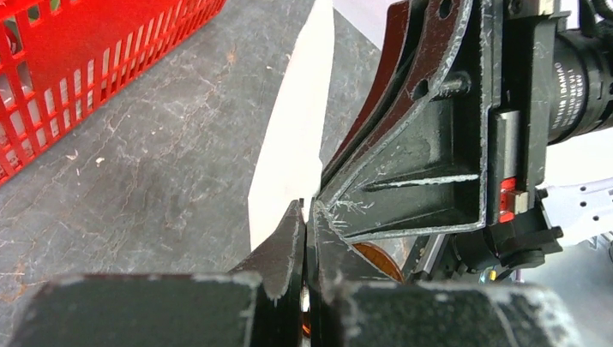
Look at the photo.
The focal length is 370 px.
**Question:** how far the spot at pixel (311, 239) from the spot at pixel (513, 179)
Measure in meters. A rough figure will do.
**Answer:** 0.10 m

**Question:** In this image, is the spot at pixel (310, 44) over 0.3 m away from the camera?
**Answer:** No

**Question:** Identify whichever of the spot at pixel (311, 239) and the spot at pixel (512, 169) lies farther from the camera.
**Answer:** The spot at pixel (512, 169)

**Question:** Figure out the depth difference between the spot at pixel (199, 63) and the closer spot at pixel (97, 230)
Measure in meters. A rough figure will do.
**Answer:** 0.14 m

